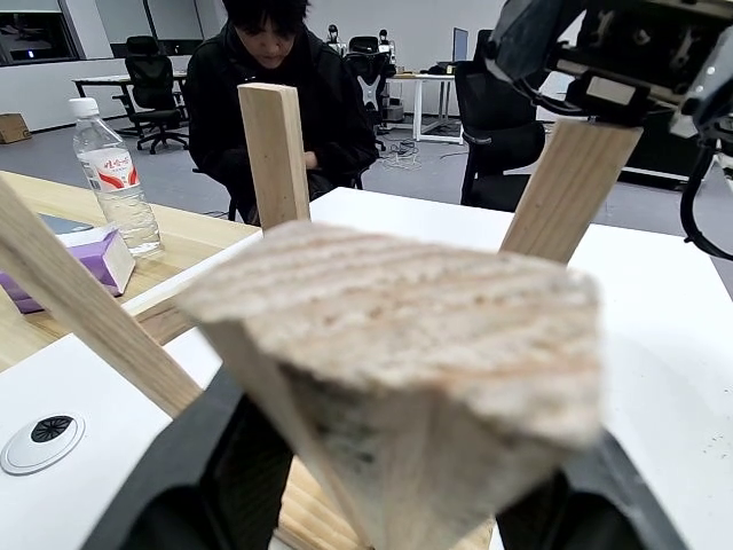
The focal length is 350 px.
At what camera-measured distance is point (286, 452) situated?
78 mm

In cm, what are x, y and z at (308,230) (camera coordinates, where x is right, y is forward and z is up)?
(-1.3, 6.4, 1.3)

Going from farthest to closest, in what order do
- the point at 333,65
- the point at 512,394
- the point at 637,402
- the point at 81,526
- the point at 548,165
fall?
the point at 333,65 > the point at 637,402 > the point at 81,526 > the point at 548,165 > the point at 512,394

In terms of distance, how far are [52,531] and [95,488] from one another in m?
0.03

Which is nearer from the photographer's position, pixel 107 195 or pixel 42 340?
pixel 42 340

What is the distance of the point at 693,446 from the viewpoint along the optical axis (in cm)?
27.6

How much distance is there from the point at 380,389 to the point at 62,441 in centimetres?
34.9

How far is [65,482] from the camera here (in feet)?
0.81

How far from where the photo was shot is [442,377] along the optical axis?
46mm

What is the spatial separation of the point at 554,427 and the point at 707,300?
55.4 cm

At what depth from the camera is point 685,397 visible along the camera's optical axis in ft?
1.03

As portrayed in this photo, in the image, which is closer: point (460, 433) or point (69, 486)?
point (460, 433)

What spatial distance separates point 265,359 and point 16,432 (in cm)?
36.7

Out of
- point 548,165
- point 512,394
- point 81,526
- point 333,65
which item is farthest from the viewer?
point 333,65

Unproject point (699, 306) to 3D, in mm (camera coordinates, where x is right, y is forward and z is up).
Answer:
(398, 427, -6)

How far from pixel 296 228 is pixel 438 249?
2.7 centimetres

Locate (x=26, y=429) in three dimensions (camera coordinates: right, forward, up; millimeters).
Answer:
(-284, 277, -103)

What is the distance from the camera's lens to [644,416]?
0.30 metres

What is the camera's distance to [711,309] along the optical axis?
42.1 cm

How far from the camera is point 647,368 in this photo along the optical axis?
13.51 inches

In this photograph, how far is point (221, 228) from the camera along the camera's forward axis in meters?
0.61

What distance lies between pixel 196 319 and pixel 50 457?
322 millimetres

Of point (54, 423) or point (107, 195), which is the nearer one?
point (54, 423)
